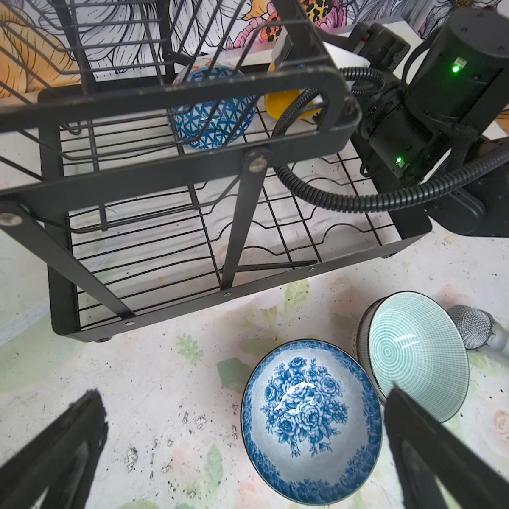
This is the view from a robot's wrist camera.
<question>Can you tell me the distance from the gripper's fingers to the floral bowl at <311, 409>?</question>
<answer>Straight-line range from the fingertips to the floral bowl at <311, 409>: 22.5 centimeters.</answer>
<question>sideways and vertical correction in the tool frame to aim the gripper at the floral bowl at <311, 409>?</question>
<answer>Aligning the claw with the floral bowl at <311, 409> in gripper coordinates takes 6.7 centimeters to the right and 17.6 centimeters down.</answer>
